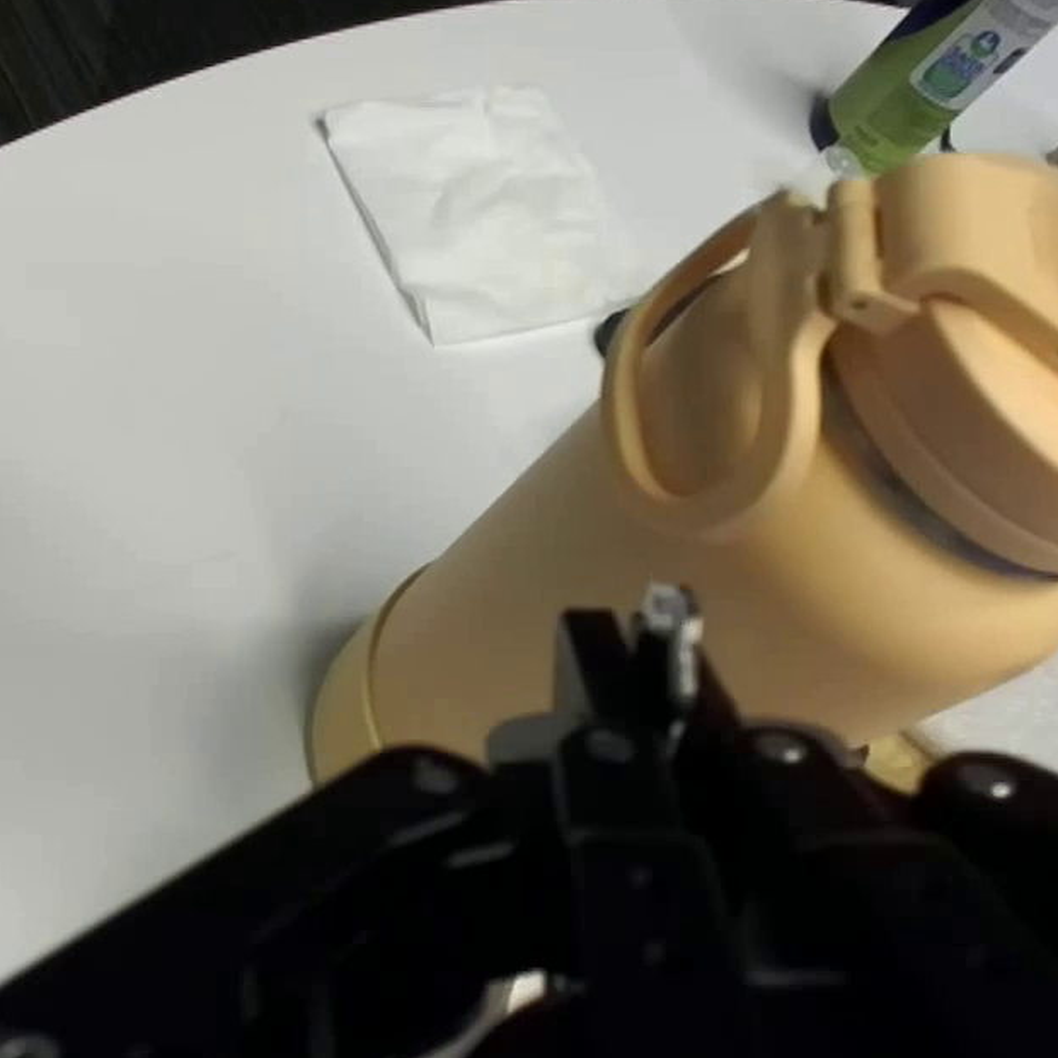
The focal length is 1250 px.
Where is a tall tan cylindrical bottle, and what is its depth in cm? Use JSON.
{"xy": [929, 406], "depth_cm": 18.1}
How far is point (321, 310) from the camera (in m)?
0.437
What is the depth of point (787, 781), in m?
0.122
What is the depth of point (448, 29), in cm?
52.9
